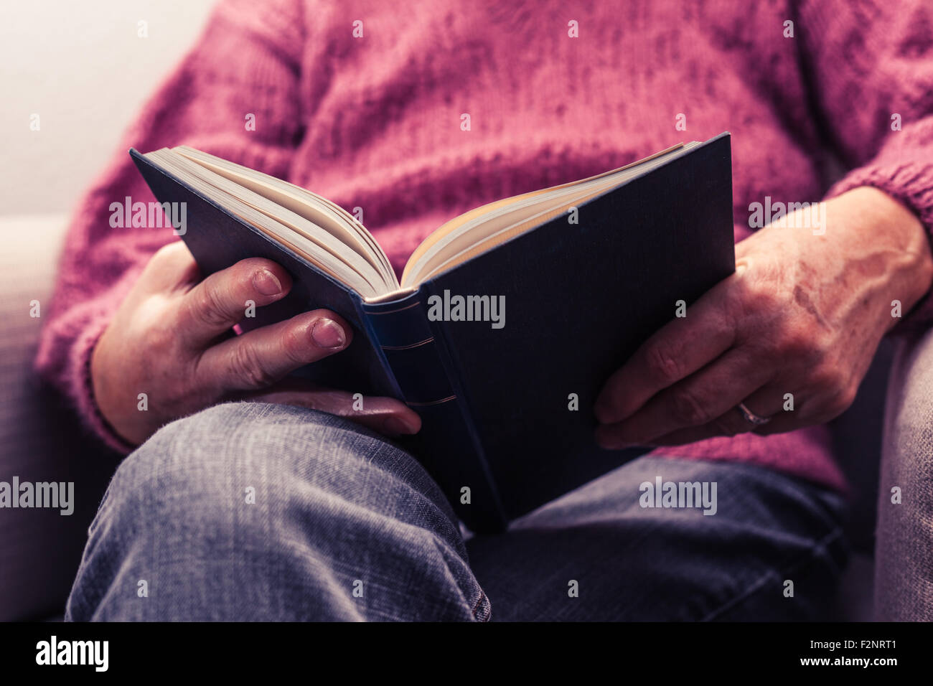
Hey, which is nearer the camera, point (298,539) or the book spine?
point (298,539)

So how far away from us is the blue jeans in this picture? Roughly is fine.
13 inches

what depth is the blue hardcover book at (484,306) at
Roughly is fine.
13 inches

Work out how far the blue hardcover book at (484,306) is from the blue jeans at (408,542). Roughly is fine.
4 inches

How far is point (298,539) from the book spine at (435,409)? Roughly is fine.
4 inches

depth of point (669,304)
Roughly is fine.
16 inches

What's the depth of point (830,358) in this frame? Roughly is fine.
17 inches

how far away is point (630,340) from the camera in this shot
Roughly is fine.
16 inches

